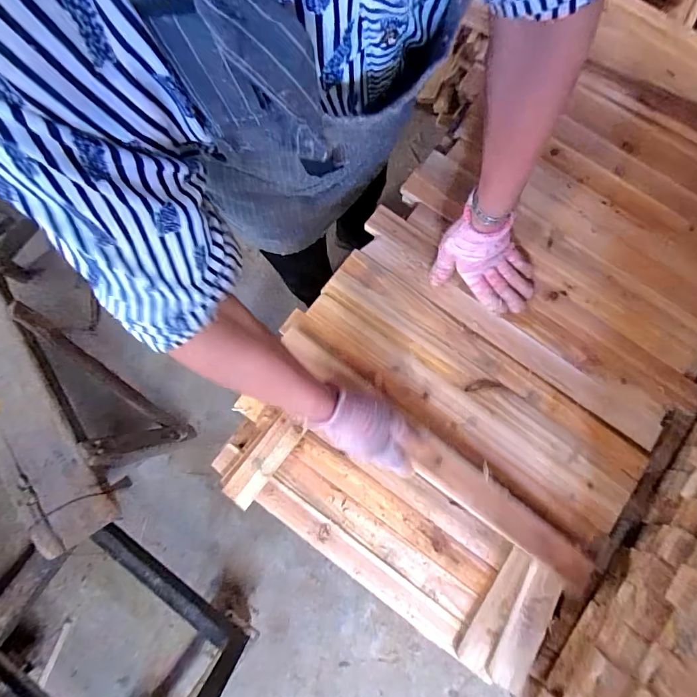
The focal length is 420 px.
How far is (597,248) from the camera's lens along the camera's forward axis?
63.9 cm

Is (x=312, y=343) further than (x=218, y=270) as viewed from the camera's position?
Yes

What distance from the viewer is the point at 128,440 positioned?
1.02 m

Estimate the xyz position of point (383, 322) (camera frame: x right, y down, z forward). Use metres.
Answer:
(0.052, -0.039, 0.605)

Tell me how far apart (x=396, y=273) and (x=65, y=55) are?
501 mm

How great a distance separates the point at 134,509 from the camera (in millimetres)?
1218

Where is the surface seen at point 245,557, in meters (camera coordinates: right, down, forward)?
(-0.290, 0.590, 1.190)

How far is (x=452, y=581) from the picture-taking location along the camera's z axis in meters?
0.60

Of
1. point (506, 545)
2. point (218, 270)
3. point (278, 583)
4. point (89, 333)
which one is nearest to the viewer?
point (218, 270)

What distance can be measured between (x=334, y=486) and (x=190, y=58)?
56.5 centimetres

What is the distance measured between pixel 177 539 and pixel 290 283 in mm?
875

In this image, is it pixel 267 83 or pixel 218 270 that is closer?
pixel 267 83

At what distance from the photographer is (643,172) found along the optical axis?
0.66 metres

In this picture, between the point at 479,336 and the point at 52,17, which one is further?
the point at 479,336

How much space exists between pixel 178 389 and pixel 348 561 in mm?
840

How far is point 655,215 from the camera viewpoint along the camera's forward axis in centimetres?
64.7

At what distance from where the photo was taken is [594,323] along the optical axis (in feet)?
2.02

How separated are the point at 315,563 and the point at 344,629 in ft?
0.62

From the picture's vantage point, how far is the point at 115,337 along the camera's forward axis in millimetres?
1310

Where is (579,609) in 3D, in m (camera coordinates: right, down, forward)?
(0.322, 0.363, 0.586)

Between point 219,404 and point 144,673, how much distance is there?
2.375ft

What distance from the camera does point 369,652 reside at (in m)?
1.13

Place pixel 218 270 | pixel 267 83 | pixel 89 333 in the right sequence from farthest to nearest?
pixel 89 333, pixel 218 270, pixel 267 83
